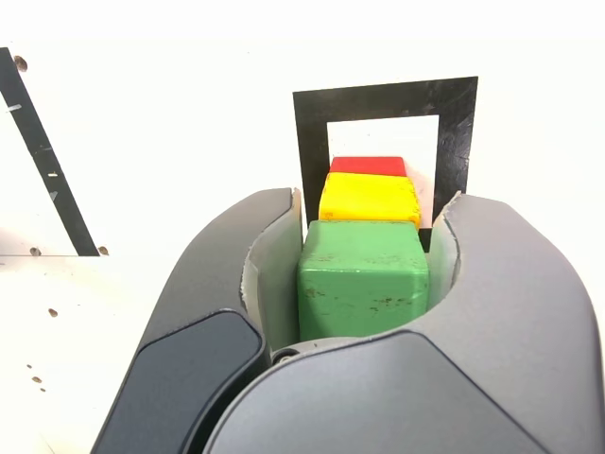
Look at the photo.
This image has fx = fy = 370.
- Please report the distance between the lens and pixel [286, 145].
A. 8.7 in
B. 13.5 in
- A
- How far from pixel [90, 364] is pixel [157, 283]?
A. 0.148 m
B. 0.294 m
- A
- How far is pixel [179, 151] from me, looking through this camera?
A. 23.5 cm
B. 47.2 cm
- A
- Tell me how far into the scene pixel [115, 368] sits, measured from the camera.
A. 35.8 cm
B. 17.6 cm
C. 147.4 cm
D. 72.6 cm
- A
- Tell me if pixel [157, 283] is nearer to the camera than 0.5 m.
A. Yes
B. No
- A
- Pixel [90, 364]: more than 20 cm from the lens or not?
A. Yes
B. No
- A
